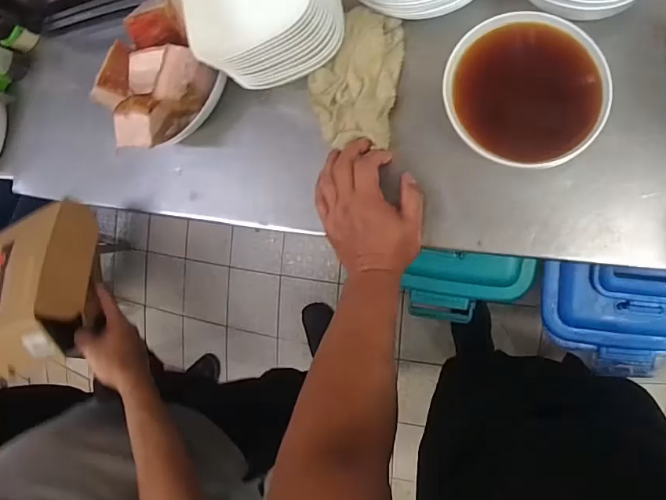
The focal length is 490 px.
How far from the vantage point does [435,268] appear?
2.612ft

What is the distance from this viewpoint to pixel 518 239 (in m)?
0.492

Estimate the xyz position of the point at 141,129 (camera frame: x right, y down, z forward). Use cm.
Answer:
(-25.4, -14.3, 57.5)

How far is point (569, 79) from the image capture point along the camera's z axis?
0.402 m

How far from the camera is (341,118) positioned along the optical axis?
1.831 ft

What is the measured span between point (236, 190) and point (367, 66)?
237 mm

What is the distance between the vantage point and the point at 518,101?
42.6 cm

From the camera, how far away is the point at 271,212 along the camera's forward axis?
0.631m

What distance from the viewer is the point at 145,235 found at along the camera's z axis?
5.752 ft

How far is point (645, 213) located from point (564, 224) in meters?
0.092

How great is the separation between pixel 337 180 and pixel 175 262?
1336 millimetres

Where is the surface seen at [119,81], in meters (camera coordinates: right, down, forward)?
(-0.305, -0.211, 0.584)

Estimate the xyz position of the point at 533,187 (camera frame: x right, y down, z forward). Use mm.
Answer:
(215, -68, 488)

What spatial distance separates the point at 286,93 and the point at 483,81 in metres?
0.271

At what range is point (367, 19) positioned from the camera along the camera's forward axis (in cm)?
52.8

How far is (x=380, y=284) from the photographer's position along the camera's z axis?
1.633 ft
